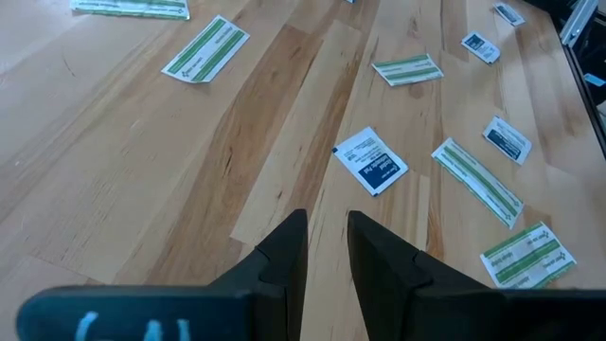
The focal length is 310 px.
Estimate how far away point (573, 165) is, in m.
0.335
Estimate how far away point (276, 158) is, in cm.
22.6
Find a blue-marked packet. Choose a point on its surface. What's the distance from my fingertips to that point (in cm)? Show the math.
Where the fingertips would meet: pixel (333, 226), depth ~ 11.0 cm
Blue-marked packet: pixel (366, 156), depth ~ 25.2 cm
Forward = object depth - fingertip depth = 25.2 - 11.0 = 14.2 cm
Right of the fingertips ~ 4.1 cm
Down from the fingertips ~ -3.3 cm
Distance = sqrt(forward**2 + right**2 + down**2) = sqrt(14.2**2 + 4.1**2 + (-3.3)**2) = 15.1 cm
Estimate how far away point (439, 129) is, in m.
0.299
